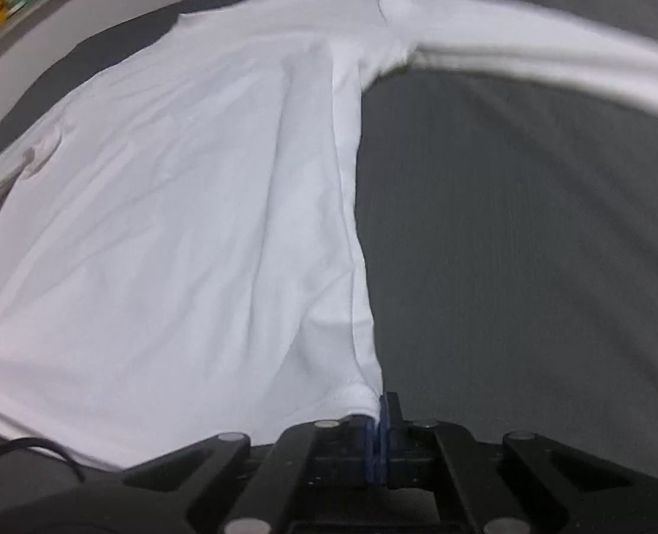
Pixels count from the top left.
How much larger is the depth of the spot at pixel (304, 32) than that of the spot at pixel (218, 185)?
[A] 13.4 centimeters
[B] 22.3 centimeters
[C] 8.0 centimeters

[A]

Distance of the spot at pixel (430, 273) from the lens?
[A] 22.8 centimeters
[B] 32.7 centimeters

[A]

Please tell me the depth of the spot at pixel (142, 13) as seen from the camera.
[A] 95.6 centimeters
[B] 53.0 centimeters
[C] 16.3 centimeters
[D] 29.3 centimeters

[A]

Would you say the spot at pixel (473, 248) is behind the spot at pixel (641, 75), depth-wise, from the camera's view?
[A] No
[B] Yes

[A]

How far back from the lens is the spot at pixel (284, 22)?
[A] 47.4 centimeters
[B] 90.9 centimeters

[A]

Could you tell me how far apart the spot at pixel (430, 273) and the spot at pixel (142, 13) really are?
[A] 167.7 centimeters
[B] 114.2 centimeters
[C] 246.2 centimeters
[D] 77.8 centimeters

[B]

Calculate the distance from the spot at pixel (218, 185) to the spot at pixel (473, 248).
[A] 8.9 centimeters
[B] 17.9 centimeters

[B]

